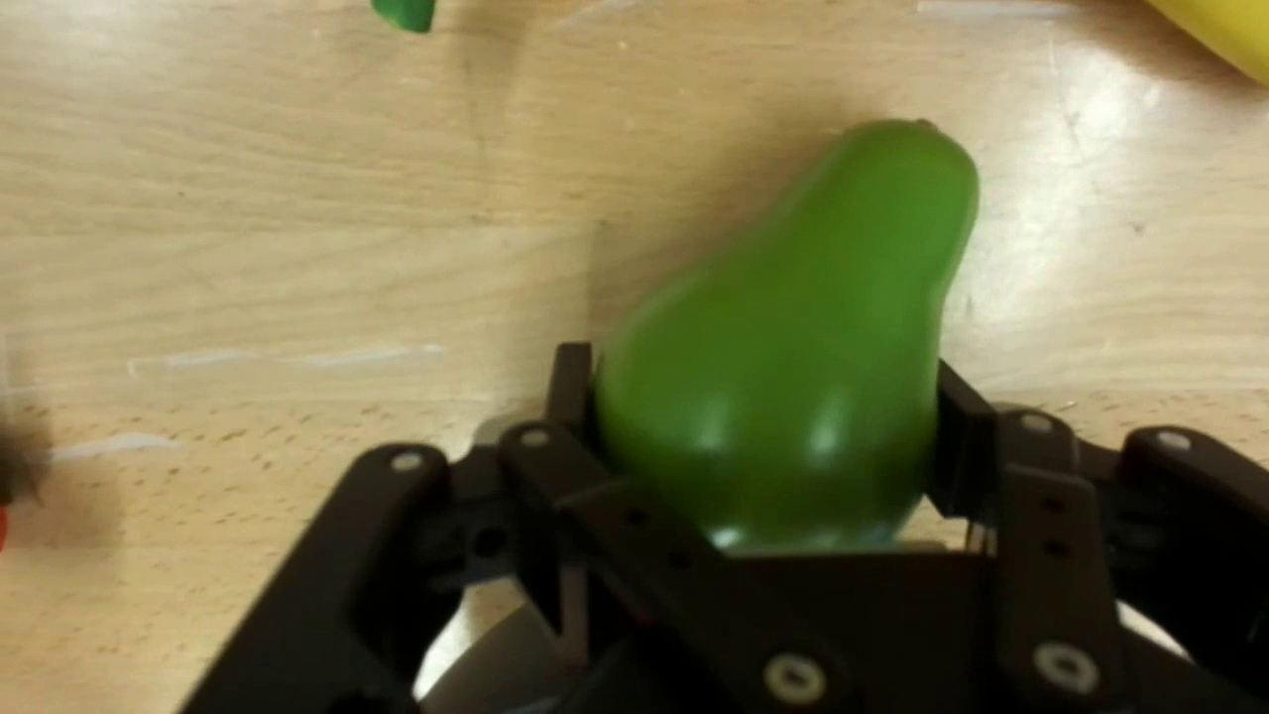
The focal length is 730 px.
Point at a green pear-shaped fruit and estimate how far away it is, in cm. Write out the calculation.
Location: (792, 341)
Edge pixels: (644, 304), (938, 356)
Span in pixels = sqrt((938 - 644)^2 + (356 - 304)^2) = 299 px
Actual span ≈ 5.4 cm
Distance from the camera = focal length * actual span / span in pixels = 730 * 5.4 / 299 = 13.2 cm
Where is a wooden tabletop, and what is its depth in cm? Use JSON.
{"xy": [296, 268], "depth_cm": 17.0}
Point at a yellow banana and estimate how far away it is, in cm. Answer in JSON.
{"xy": [1225, 30], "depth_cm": 13.5}
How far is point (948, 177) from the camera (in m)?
0.137
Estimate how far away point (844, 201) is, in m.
0.134
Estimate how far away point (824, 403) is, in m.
0.120
